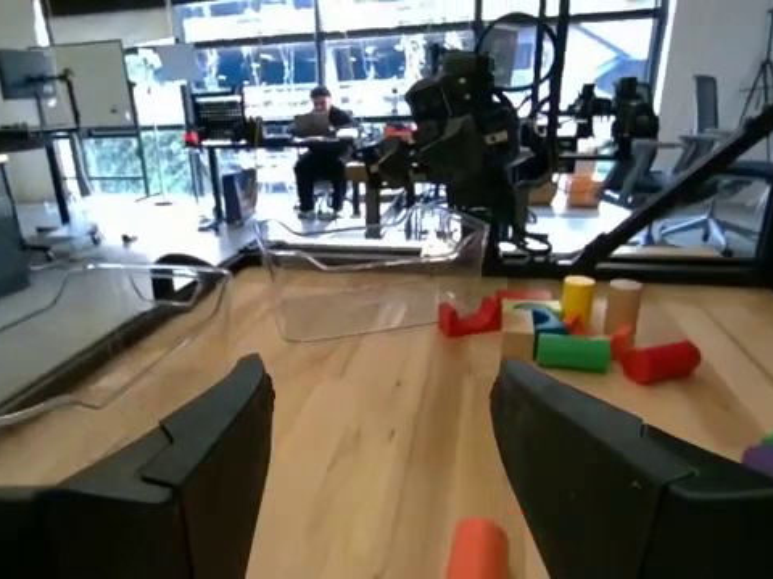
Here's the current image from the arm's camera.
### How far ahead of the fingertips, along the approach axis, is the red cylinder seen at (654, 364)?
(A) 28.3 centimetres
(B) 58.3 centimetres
(A)

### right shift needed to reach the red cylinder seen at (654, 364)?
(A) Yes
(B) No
(A)

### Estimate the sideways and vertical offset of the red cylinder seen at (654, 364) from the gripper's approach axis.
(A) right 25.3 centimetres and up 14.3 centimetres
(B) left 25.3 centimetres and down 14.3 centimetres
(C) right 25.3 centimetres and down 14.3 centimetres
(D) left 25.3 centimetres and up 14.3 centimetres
(C)

